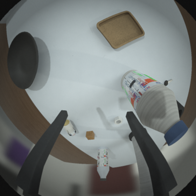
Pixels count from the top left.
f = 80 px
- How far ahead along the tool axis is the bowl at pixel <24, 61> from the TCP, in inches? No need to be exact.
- Looks like 4 in.
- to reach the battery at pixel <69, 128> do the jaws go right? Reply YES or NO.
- NO.
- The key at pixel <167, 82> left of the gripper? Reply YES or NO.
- NO.
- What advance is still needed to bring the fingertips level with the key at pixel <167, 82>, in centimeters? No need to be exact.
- That'd be 10 cm.
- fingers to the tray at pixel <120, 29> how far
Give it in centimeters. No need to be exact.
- approx 18 cm
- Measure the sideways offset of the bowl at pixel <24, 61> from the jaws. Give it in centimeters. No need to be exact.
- 22 cm left, roughly.
